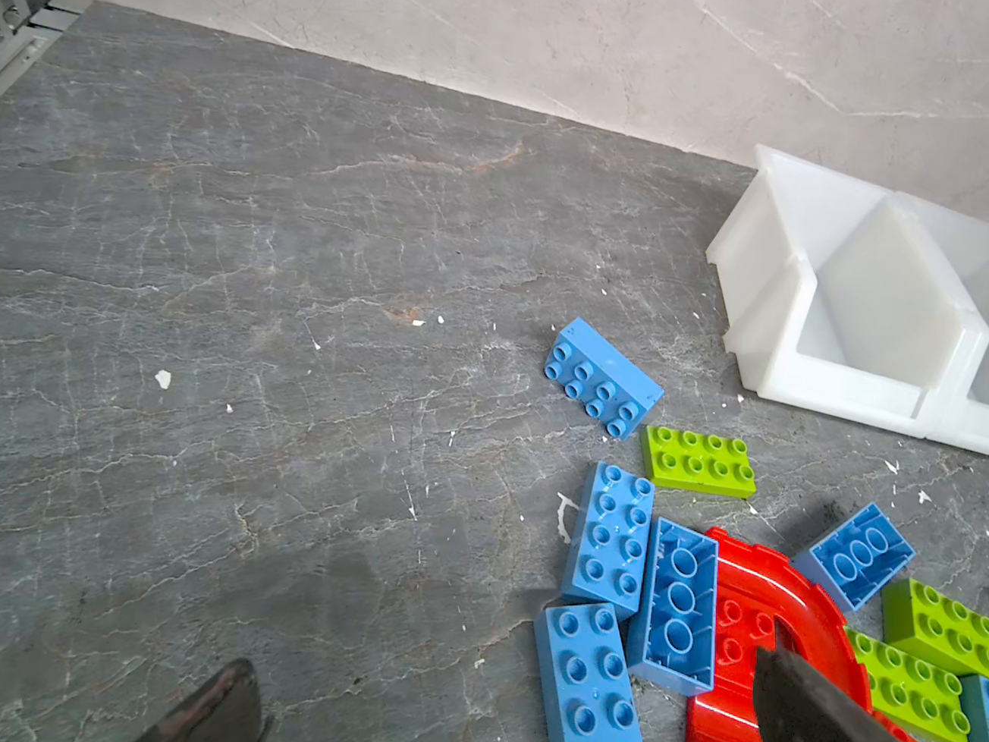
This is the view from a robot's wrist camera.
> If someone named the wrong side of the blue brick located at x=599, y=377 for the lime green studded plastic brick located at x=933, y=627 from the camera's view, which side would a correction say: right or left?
right
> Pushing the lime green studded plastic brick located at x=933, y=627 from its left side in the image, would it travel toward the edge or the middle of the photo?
the edge
